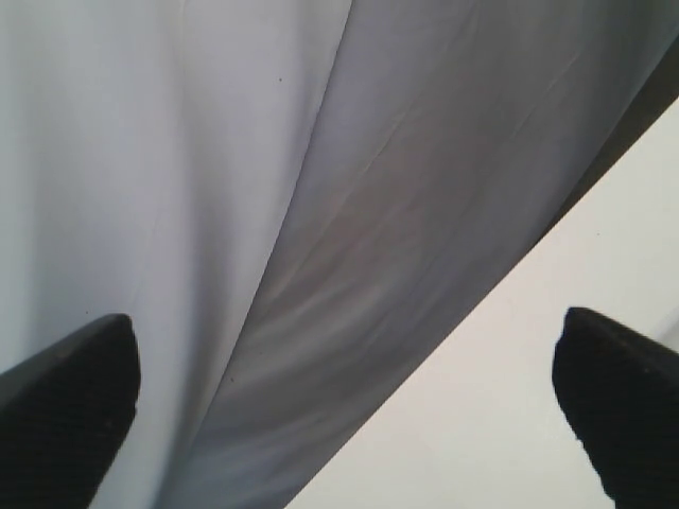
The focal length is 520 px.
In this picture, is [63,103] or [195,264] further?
[195,264]

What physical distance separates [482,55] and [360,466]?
0.725 meters

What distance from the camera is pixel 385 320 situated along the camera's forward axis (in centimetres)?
104.4

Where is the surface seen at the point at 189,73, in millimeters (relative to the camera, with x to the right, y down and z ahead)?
(-198, -208, 697)

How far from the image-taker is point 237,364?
930 mm

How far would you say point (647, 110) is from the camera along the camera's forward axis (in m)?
1.080

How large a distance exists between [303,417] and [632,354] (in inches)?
40.23

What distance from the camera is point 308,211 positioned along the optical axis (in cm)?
87.1

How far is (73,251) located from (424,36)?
61.7cm

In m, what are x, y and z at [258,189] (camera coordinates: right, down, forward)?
(-0.124, -0.063, 0.805)

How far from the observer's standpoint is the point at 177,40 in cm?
67.8

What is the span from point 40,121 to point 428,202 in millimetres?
633

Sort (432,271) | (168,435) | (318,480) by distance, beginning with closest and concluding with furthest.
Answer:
1. (318,480)
2. (168,435)
3. (432,271)

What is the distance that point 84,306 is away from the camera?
0.748 m

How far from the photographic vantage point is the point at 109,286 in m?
0.753

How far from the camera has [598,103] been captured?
103.0 centimetres

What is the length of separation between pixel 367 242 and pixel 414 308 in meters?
0.205

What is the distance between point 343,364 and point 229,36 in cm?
63.8

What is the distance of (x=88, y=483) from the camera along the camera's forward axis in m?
0.091

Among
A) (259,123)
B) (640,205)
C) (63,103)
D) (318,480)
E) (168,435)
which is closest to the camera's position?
(640,205)

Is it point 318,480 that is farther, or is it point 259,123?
point 259,123

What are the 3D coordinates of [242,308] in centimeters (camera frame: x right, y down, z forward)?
(-16.2, 13.1, 88.2)

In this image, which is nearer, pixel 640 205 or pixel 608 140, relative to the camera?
pixel 640 205
